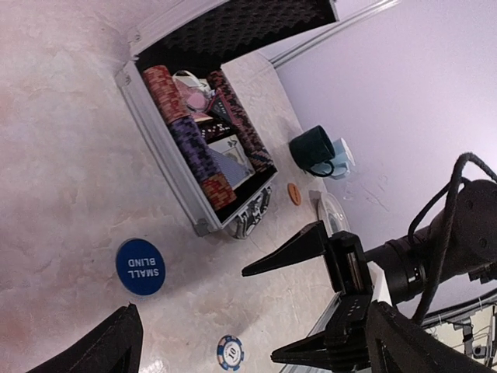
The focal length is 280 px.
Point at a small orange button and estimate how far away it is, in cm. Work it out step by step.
Position in the image: (293, 193)
Opposite edges: (290, 182), (299, 205)
Size in the image = sqrt((299 - 290)^2 + (205 - 182)^2) = 25 px
True size ≈ 5.1 cm
Depth = focal length * true size / size in the image = 280 * 5.1 / 25 = 57.1 cm
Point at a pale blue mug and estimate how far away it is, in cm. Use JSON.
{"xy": [344, 158], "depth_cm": 65.3}
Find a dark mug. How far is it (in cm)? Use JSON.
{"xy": [311, 148], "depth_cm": 62.6}
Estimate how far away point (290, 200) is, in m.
0.54
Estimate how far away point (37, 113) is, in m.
0.18
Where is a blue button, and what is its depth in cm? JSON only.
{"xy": [141, 266], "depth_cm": 21.4}
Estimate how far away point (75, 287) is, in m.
0.16
